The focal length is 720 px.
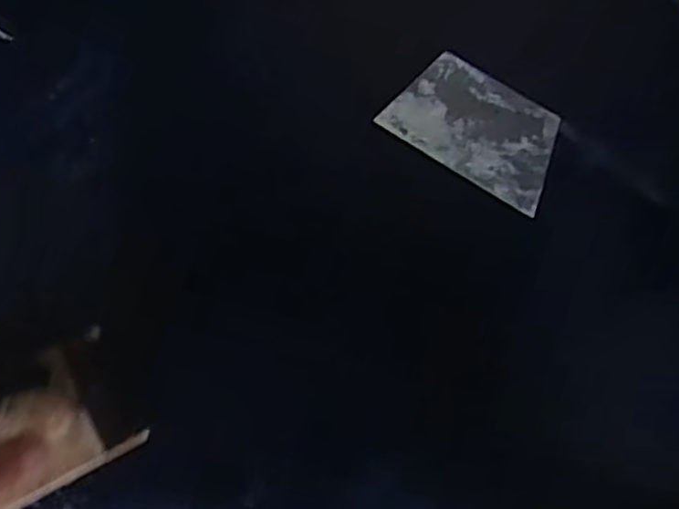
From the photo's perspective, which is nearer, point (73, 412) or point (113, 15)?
point (73, 412)

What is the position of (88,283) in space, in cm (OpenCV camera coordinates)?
(-18.3, 2.1, 51.3)

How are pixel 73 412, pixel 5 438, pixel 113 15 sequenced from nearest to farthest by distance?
pixel 5 438, pixel 73 412, pixel 113 15

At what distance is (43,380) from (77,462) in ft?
0.19

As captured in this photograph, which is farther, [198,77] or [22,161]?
[198,77]

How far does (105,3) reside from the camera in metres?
0.57

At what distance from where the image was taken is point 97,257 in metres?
0.52

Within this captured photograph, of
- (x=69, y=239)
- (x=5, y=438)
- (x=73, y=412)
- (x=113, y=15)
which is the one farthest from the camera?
(x=113, y=15)

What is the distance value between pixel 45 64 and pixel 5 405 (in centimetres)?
28.6

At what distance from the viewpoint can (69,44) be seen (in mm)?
565

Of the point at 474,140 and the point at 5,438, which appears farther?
the point at 474,140

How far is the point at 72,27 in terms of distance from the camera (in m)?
0.57

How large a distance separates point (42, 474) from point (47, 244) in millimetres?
164

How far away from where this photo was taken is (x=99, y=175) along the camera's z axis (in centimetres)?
54.0

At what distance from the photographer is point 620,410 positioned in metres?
0.56

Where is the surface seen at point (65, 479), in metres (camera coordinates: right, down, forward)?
(-0.174, 0.143, 0.446)

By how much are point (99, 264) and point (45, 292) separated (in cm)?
4.4

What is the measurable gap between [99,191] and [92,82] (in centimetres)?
9.1

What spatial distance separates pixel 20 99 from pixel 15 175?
0.213 feet

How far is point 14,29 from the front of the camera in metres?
0.56

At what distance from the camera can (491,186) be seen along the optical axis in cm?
59.2

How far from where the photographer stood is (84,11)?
576 mm

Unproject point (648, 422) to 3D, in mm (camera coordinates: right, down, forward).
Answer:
(234, 128, 555)
